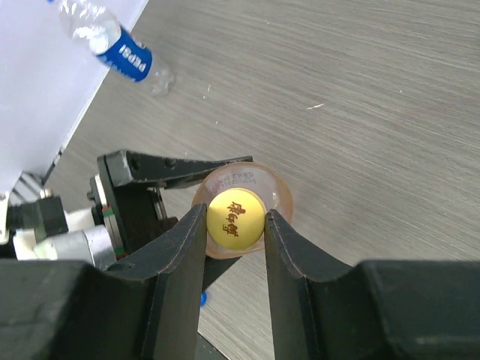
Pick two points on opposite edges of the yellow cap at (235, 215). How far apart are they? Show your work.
Real size: about 3.0 cm
Edges: (235, 188), (235, 250)
Apparent size = 250 - 188 = 62 px
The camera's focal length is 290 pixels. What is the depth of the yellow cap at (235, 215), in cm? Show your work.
Depth = focal length * real size / apparent size = 290 * 3.0 / 62 = 14.0 cm
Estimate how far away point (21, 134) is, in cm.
58.4
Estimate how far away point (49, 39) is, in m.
0.539
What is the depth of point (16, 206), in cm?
11.7
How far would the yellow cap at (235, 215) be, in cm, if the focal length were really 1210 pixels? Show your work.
Depth = focal length * real size / apparent size = 1210 * 3.0 / 62 = 58.5 cm
